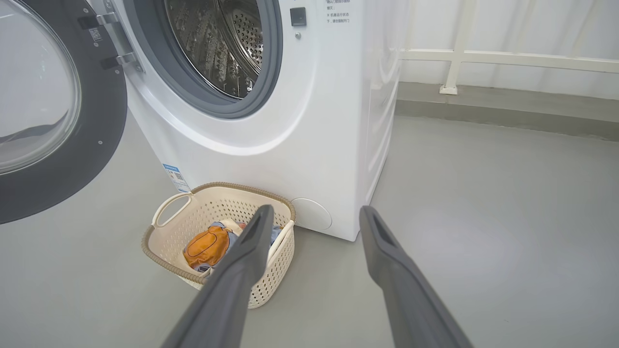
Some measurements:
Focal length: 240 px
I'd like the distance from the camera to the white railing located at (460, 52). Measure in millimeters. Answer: 987
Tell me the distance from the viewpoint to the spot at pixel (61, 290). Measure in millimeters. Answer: 575
